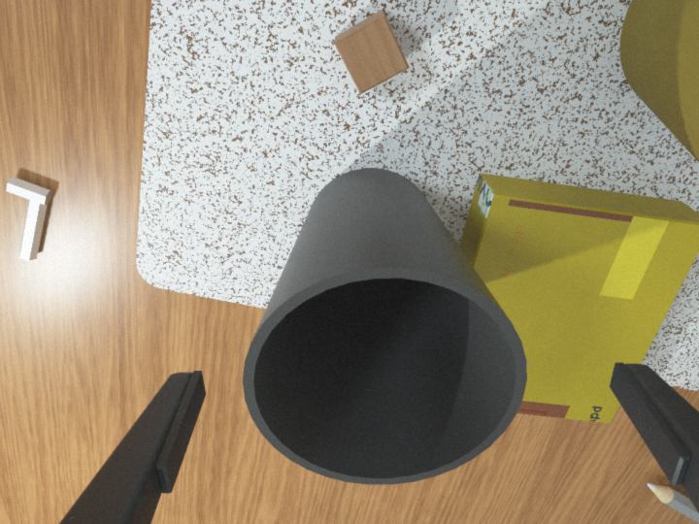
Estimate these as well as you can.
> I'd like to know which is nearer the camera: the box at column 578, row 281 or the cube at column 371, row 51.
The cube is in front.
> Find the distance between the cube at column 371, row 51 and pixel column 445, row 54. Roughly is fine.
They're about 3 cm apart.
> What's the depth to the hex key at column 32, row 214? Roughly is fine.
Depth: 23 cm.
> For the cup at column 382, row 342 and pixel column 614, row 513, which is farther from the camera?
I'd go with pixel column 614, row 513.
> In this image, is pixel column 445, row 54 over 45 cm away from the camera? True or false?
False
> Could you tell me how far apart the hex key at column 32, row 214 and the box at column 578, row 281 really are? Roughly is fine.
It's about 23 cm.
